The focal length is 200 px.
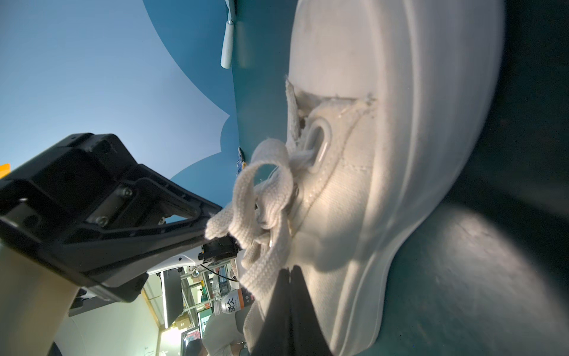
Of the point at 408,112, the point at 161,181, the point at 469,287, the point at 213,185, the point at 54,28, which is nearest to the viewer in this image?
the point at 408,112

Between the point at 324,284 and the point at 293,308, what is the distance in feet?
0.12

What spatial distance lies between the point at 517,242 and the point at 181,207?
0.17 m

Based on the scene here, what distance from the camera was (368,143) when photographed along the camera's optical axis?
0.216 feet

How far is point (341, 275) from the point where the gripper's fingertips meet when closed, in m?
0.03

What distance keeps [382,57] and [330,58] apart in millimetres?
18

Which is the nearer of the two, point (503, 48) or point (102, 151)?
point (503, 48)

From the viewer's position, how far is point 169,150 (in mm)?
664

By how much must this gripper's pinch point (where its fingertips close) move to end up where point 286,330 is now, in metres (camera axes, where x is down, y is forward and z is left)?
(-0.003, -0.035, -0.001)

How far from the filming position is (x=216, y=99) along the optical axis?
63.4 cm

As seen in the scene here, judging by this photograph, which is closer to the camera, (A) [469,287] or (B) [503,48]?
(B) [503,48]

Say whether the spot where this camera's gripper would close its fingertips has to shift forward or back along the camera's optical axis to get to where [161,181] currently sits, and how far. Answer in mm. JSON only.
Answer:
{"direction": "forward", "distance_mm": 45}

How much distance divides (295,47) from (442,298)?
132 mm

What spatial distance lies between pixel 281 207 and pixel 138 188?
0.11m

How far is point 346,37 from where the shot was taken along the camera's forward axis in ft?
0.20

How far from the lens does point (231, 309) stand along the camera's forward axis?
29.18 inches

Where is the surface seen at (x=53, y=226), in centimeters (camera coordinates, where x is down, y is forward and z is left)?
(3.3, 10.8, 12.6)

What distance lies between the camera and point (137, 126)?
1.987 feet

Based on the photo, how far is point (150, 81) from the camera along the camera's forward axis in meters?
0.57

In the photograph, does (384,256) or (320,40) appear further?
(384,256)

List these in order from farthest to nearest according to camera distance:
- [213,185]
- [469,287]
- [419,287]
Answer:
[213,185], [419,287], [469,287]

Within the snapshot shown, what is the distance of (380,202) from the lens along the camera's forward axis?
0.07 meters

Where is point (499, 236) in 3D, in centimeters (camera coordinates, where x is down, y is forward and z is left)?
(2.6, 7.4, -7.8)

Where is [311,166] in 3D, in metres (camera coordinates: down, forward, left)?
(0.001, 0.086, -0.010)

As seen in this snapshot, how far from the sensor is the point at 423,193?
0.252 feet

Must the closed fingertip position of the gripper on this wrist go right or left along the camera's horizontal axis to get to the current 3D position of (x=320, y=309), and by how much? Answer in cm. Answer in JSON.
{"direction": "right", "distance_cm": 1.9}
